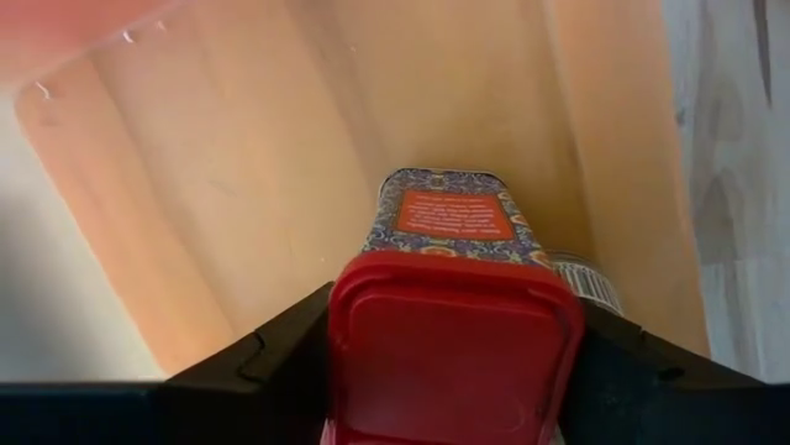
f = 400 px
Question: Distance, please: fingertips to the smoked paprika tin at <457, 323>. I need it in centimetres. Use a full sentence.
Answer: From the end effector fingertips to the smoked paprika tin at <457, 323> it is 4.2 centimetres.

